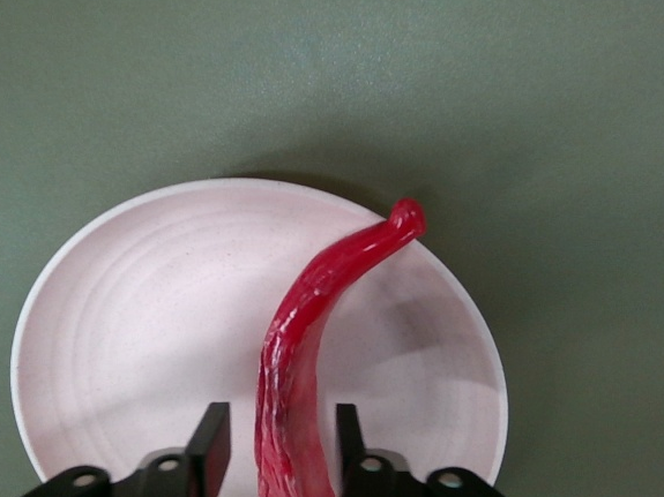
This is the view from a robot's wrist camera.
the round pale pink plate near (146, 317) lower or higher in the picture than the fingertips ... higher
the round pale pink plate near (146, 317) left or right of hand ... left
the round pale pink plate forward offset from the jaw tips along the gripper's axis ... 1 inch
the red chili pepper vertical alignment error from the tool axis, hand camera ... down 1 inch
